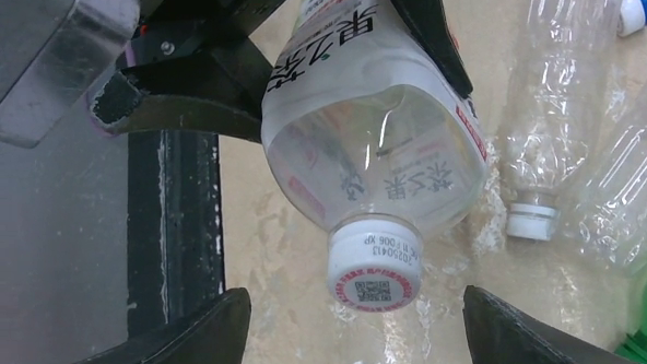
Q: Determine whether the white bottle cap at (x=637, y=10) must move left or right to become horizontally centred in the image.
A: left
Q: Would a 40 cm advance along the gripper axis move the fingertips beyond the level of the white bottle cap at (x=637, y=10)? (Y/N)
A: Y.
